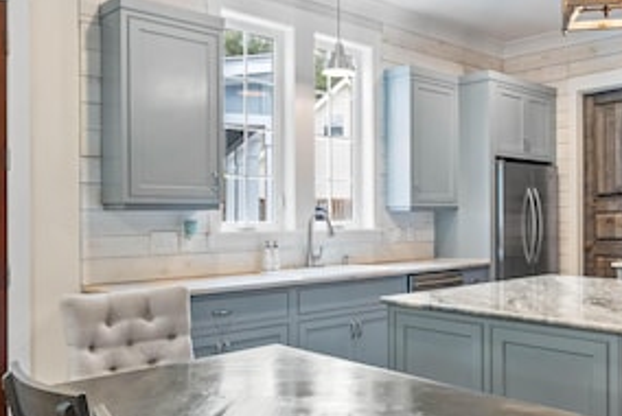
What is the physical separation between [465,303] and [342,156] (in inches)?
100

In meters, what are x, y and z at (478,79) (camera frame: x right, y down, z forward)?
(1.35, -1.03, 5.36)

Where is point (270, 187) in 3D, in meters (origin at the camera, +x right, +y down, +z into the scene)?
(-0.25, -0.14, 4.78)

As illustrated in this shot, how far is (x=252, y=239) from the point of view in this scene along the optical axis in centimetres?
459

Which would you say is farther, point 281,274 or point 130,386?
point 281,274

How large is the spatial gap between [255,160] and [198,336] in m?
1.45

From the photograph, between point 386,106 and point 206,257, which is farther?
point 386,106

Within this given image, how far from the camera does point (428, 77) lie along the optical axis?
5271 mm

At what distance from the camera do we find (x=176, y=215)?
4.28 meters

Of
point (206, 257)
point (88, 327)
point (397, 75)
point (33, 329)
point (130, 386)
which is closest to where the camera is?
point (130, 386)

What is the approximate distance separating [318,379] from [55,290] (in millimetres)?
2208

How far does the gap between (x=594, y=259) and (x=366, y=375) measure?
4274mm

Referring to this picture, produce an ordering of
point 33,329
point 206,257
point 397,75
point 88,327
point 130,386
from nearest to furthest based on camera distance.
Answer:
point 130,386 < point 88,327 < point 33,329 < point 206,257 < point 397,75

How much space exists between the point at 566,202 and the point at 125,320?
4.32 meters

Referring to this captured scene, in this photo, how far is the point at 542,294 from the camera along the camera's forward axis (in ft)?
9.79

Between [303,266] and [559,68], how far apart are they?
2.99 meters

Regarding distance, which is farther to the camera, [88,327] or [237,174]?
[237,174]

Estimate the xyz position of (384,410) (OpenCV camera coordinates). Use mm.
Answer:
(188, 507, 1697)

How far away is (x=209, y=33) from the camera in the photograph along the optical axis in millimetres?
4087

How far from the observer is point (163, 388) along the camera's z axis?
205cm

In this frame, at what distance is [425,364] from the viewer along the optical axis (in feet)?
9.99

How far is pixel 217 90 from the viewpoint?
13.6 ft

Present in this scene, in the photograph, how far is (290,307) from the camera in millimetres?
3993
